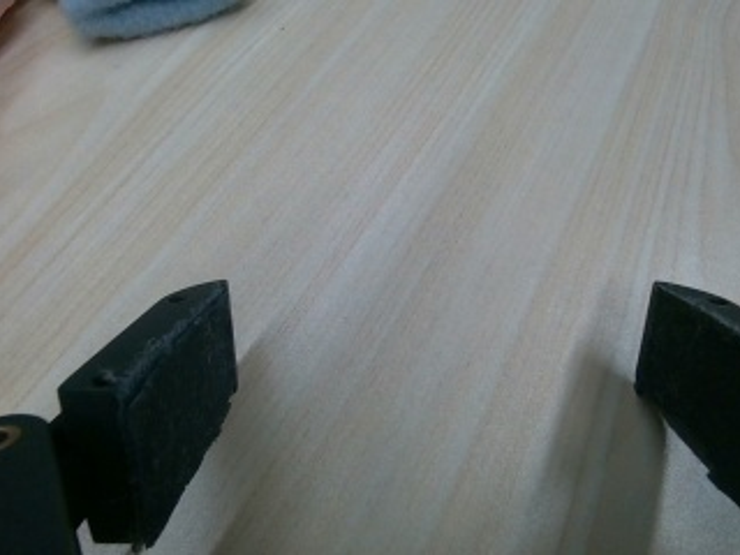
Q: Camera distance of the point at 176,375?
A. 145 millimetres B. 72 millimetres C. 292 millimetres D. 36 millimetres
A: B
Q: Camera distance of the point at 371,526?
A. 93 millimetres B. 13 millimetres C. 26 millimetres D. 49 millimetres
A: A
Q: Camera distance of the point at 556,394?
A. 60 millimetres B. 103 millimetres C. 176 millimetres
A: B
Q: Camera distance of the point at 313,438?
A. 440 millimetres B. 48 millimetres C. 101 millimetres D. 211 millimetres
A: C
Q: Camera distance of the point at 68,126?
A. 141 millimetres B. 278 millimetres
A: A
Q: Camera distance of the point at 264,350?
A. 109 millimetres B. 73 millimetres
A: A
